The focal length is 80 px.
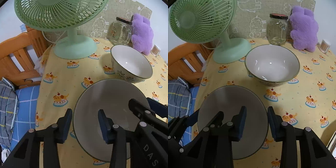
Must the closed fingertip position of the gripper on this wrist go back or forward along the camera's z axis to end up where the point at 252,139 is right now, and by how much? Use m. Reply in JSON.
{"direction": "back", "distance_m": 0.025}

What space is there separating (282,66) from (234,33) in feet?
1.01

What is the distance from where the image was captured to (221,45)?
0.32 m

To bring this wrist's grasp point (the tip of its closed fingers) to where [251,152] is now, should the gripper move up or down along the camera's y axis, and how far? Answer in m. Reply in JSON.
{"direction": "down", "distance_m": 0.052}

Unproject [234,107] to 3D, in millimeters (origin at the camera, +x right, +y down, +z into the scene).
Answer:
(-34, 44, 144)

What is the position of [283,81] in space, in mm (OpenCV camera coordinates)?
(56, -4, 135)

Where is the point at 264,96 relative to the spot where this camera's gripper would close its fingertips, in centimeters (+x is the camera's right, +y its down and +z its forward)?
(2.1, -1.3, 7.1)

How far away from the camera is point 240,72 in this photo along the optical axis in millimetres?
245

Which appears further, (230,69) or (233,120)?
(230,69)

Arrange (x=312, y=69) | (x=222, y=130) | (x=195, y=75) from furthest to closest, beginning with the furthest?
(x=195, y=75) → (x=312, y=69) → (x=222, y=130)

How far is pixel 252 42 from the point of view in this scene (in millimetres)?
332

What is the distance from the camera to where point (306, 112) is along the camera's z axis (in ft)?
0.52

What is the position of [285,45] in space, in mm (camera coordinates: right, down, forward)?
(146, -175, 306)

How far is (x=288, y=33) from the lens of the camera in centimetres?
31.3

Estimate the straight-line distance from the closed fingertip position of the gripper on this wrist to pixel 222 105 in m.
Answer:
0.07

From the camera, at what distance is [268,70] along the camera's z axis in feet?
0.69

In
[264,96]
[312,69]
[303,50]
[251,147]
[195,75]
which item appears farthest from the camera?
[195,75]

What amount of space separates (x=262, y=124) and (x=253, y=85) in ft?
0.41

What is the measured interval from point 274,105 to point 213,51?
41.7cm

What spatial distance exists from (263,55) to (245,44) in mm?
138

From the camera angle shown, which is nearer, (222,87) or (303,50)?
(222,87)

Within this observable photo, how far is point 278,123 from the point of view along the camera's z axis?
7.5 centimetres

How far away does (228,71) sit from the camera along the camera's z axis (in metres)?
0.25

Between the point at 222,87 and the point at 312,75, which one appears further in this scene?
the point at 312,75

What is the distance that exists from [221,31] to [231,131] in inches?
8.65

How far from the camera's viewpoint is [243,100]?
0.447 ft

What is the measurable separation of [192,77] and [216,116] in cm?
72.5
